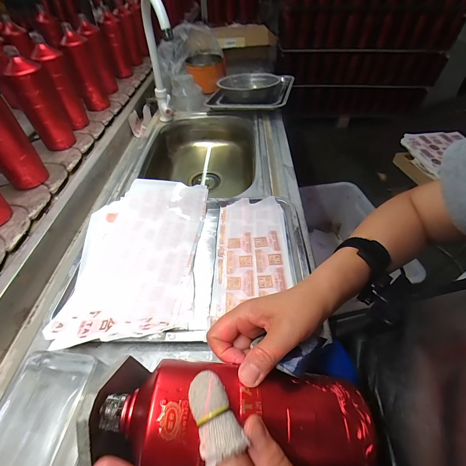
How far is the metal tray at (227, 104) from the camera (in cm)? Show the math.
Edges: (205, 106), (292, 85)
True span ≈ 30.4 cm
Span in the image = √((292 - 205)² + (106 - 85)²) = 89 px
Focal length ≈ 260 px
Distance = focal length × true span / span in the image = 260 × 30.4 / 89 = 88.8 cm
